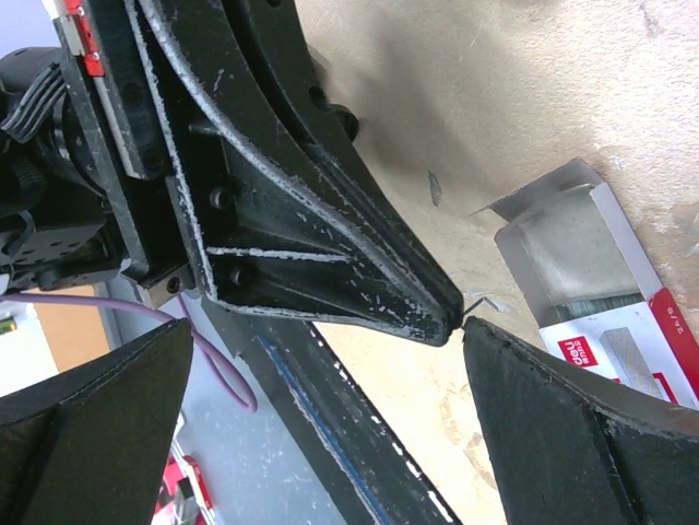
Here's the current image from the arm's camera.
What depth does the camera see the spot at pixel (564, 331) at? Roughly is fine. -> Approx. 6 in
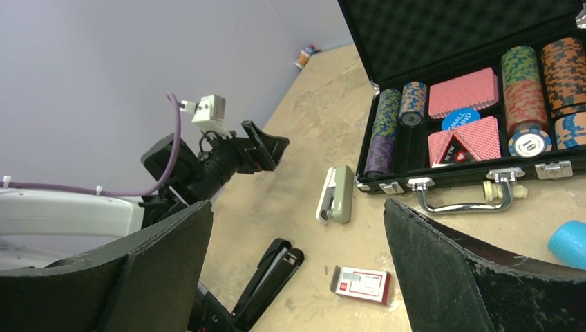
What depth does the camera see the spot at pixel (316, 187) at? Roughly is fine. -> Approx. 22 in
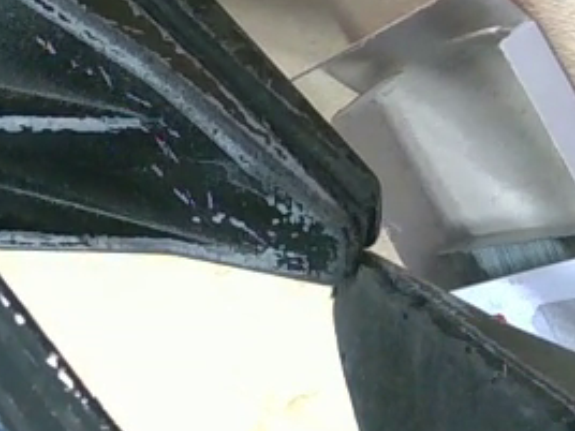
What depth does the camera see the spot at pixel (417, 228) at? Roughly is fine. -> Approx. 7 in
